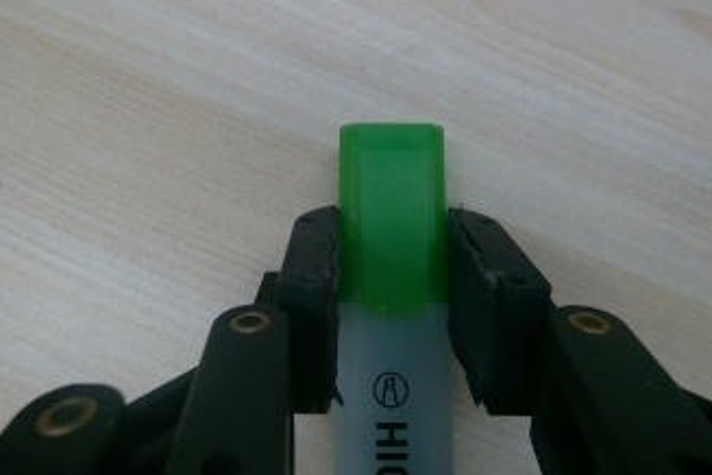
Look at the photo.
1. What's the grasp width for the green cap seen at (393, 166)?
20mm
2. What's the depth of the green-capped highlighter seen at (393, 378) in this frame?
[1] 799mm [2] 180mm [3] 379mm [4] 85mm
[4] 85mm
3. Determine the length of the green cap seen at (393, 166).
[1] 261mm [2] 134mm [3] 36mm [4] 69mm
[3] 36mm
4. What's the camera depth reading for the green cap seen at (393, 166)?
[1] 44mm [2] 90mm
[2] 90mm
